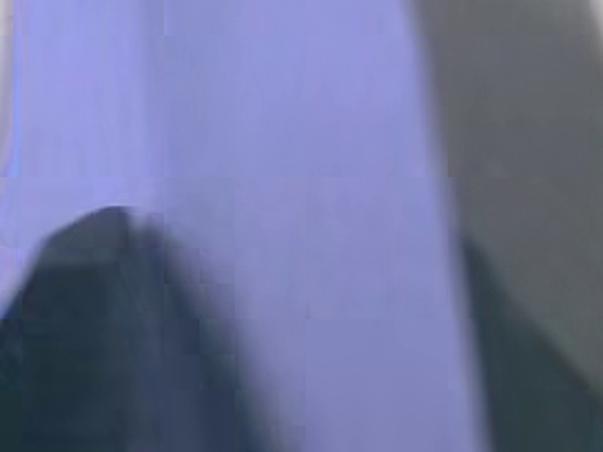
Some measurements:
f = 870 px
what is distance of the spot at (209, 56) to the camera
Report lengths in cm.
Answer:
~9.0 cm
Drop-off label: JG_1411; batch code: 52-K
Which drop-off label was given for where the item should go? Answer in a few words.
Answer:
JG_1411
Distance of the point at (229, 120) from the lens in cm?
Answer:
~8.8 cm
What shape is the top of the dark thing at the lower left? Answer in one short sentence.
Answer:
Its top is rounded, like a blunt tip.
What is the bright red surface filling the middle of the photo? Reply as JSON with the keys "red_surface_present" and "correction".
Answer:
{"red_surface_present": false, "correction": "The surface in the middle is bluish purple, not red, and it is too blurry to say what it is."}
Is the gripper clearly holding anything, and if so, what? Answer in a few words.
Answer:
Can't tell, too blurry
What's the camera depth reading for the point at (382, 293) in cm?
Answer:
~7.9 cm
